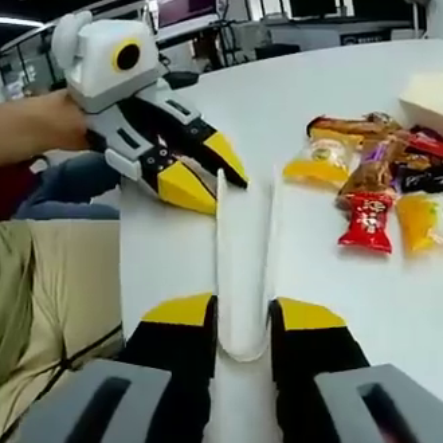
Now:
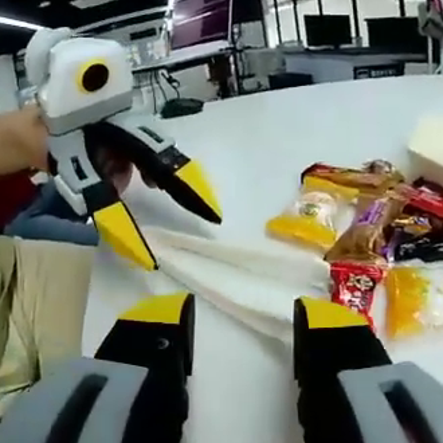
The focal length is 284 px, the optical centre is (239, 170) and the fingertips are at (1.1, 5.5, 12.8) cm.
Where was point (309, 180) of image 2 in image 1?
[315, 131]
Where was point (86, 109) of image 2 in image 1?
[119, 87]
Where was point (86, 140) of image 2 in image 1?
[124, 115]
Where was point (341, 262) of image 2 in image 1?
[355, 193]
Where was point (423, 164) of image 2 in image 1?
[417, 112]
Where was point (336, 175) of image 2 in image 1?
[339, 125]
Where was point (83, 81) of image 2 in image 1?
[118, 60]
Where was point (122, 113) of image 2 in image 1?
[148, 88]
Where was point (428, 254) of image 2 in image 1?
[431, 186]
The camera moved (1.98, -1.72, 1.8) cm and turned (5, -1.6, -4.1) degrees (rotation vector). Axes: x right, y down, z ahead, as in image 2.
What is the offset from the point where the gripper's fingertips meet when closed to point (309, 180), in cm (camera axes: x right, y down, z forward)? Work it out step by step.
In image 1: (315, 131)
Lens distortion: too large to triangulate
Depth by eye ≈ 24.0 cm
Right of the camera ≈ 6.1 cm
Down from the camera ≈ 0.9 cm
From the fingertips = (right, down, depth) − fingertips = (6.1, 0.9, 24.0) − (1.1, 5.5, 12.8) = (5.0, -4.6, 11.2) cm
Would the fingertips close on that exact spot? no
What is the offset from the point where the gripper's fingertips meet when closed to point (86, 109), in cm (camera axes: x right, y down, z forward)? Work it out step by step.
In image 1: (119, 87)
Lens distortion: too large to triangulate
Depth by eye ≈ 19.0 cm
Right of the camera ≈ -11.6 cm
Down from the camera ≈ -4.7 cm
From the fingertips = (right, down, depth) − fingertips = (-11.6, -4.7, 19.0) − (1.1, 5.5, 12.8) = (-12.7, -10.2, 6.2) cm
Would the fingertips close on that exact spot? no
